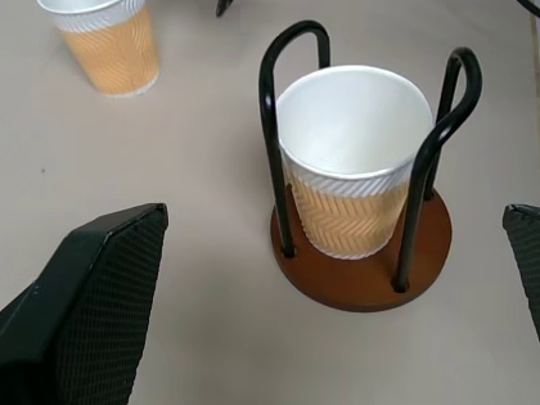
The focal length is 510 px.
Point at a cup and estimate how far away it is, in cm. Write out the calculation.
Position in the image: (99, 13)
Opposite edges: (63, 35), (150, 18)
Span in pixels = sqrt((150 - 63)^2 + (35 - 18)^2) = 89 px
Actual span ≈ 5.9 cm
Depth = focal length * actual span / span in pixels = 510 * 5.9 / 89 = 33.8 cm
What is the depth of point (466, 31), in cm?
40.2
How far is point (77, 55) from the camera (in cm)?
36.1
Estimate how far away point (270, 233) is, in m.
0.31
